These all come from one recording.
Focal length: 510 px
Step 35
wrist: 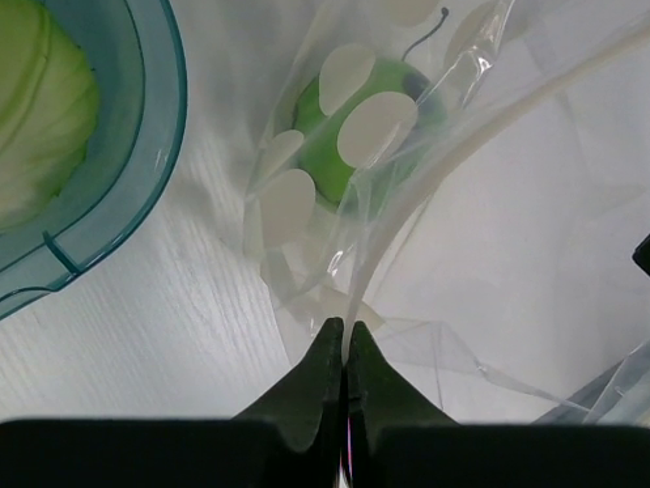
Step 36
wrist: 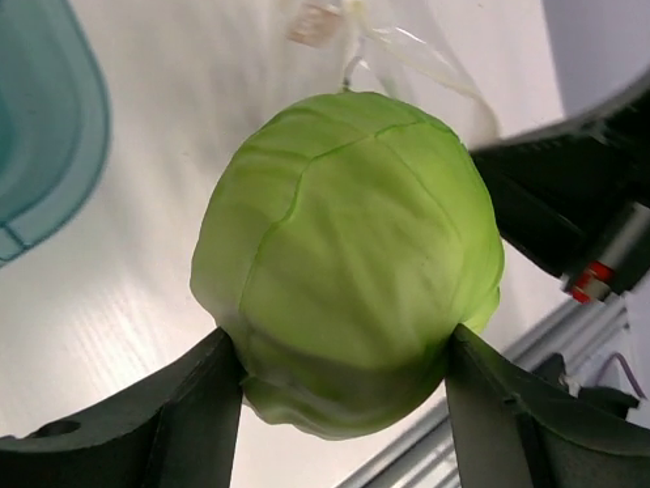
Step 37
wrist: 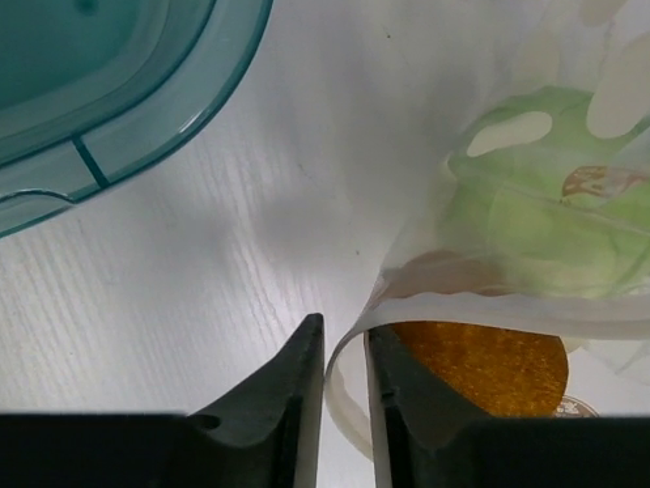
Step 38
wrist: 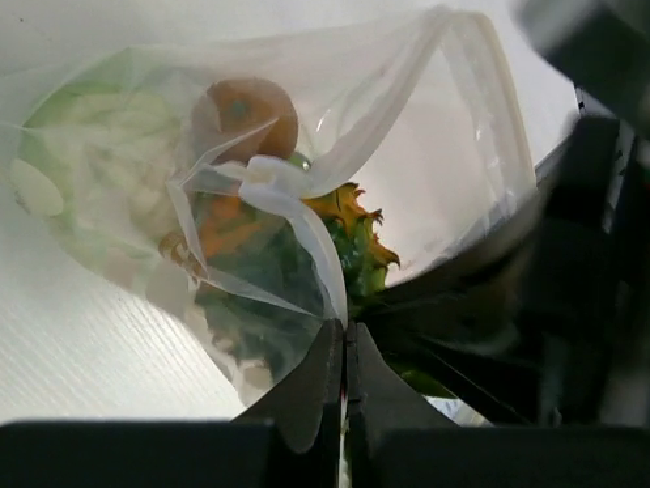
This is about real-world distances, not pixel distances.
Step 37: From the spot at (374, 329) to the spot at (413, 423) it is 5.9 centimetres.
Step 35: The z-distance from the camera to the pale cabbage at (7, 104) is 16.8 centimetres.
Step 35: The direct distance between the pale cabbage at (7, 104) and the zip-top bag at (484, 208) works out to 29.9 centimetres.
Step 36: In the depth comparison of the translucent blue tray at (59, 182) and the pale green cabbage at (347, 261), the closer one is the pale green cabbage.
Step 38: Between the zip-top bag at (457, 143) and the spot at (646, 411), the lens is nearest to the spot at (646, 411).
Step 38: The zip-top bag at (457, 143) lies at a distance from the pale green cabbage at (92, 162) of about 35.2 centimetres.
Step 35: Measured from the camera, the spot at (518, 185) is 38.2 centimetres away.
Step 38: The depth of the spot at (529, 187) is 58.4 centimetres.
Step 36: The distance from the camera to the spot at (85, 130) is 27.3 centimetres.
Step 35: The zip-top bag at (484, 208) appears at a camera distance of 37.2 centimetres.
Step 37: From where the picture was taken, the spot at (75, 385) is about 23.1 centimetres away.
